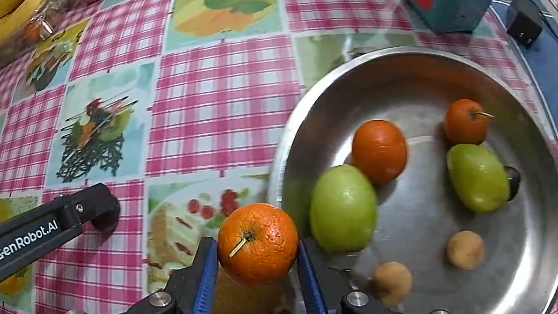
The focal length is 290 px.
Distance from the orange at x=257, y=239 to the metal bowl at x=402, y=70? ~16.3 centimetres
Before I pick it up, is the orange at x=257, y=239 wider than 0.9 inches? yes
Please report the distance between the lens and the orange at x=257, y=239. ~11.4 centimetres
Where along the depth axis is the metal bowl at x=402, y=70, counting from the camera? ~18.2 centimetres
